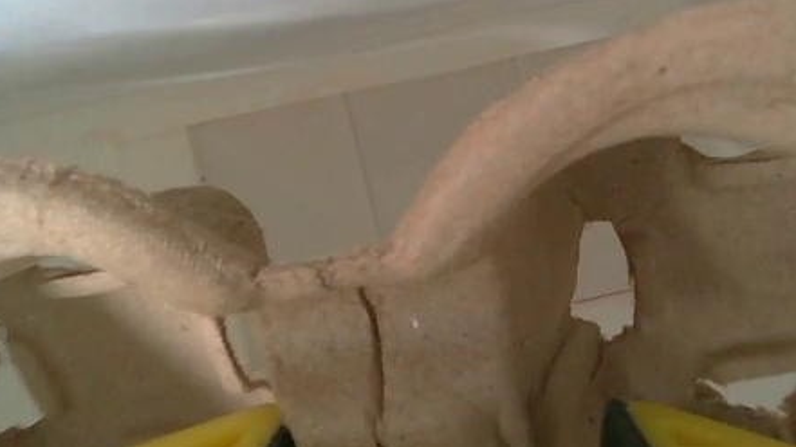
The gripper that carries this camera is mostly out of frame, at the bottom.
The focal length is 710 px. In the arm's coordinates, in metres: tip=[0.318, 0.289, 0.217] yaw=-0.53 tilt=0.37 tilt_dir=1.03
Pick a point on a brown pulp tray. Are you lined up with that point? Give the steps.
Brown pulp tray: at (417, 368)
Going straight down, the gripper lands at: (456, 438)
Error right in the image: about -0.004 m
Error up in the image: about 0.015 m
Image right, in the arm's axes = (cos(yaw), sin(yaw)) = (cos(-0.53), sin(-0.53)) = (0.863, -0.506)
Image up, in the arm's axes = (-sin(yaw), cos(yaw)) = (0.506, 0.863)
Move = error right * image right + error up * image up = -0.004 * (0.863, -0.506) + 0.015 * (0.506, 0.863) = (0.004, 0.015) m
Goal = tip + move = (0.318, 0.289) + (0.004, 0.015) = (0.322, 0.304) m
Length of the move = sqrt(0.004^2 + 0.015^2) = 0.016 m
Lined up (within 0.02 m)? 0.016 < 0.02, so yes
